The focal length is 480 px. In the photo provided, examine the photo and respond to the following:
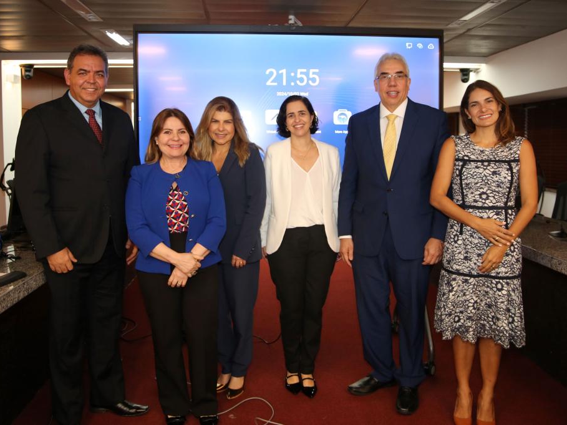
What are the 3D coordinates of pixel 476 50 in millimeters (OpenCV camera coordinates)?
(3176, -2678, 7991)

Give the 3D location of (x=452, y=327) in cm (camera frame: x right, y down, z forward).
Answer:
(80, 55, 231)

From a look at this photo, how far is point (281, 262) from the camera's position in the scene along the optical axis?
256 centimetres

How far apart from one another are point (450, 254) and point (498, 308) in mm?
317

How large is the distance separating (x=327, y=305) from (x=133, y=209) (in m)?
2.67

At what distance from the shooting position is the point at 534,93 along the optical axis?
290 inches

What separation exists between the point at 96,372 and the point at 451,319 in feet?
5.82

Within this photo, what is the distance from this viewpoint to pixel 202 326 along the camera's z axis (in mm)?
2276

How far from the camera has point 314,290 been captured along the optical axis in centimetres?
261

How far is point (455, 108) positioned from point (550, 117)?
8.18 feet

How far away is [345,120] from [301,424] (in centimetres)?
225

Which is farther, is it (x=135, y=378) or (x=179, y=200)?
(x=135, y=378)

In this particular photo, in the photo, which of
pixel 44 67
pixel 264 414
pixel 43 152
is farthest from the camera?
pixel 44 67

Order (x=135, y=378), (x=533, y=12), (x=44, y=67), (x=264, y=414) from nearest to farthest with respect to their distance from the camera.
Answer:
(x=264, y=414) < (x=135, y=378) < (x=533, y=12) < (x=44, y=67)

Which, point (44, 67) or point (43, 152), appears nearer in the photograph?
point (43, 152)

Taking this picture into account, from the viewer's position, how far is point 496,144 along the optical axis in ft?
7.42

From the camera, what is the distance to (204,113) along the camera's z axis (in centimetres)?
249

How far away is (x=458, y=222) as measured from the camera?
2.31 metres

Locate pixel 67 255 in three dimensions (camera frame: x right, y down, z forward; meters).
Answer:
(-0.96, 0.19, 2.16)

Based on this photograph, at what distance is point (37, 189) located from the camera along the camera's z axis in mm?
2071

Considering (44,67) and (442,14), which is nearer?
(442,14)

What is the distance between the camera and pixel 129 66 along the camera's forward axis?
8659mm

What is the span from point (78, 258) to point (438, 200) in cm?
170
